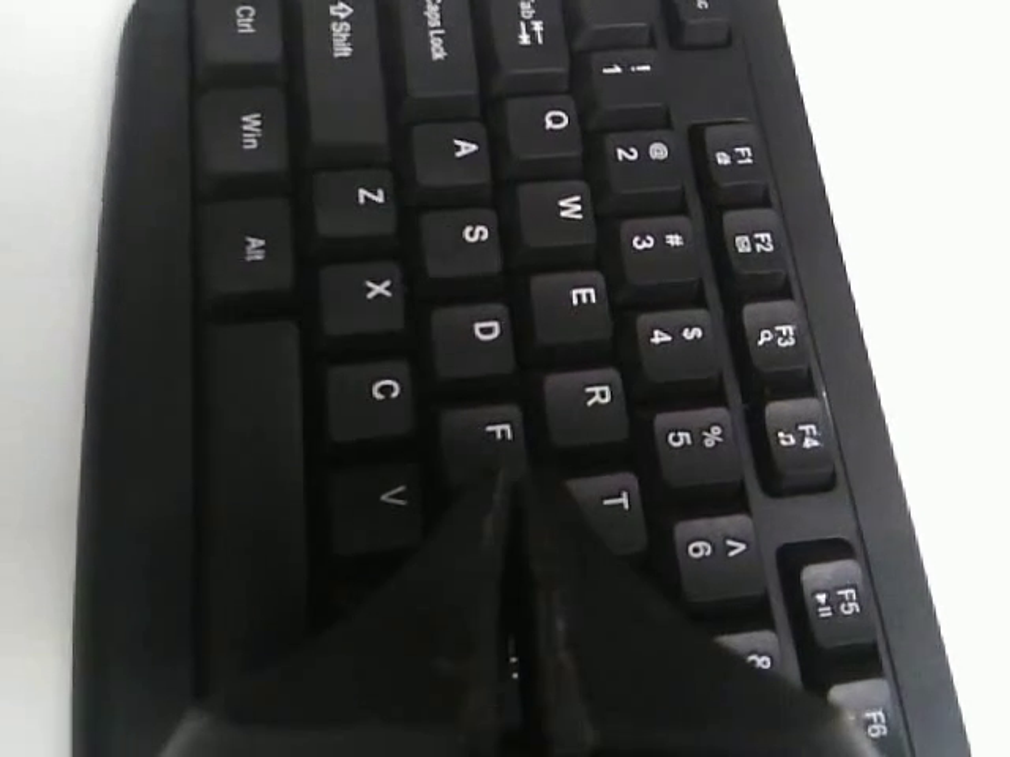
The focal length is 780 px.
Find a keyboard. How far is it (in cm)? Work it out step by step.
Location: (433, 248)
Endpoints: (90, 378), (871, 378)
Size in pixels = 871 - 90 = 781 px
True size ≈ 14.3 cm
Depth = focal length * true size / size in pixels = 780 * 14.3 / 781 = 14.3 cm
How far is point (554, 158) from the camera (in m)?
0.153
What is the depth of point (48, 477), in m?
0.142
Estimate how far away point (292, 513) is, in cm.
13.0
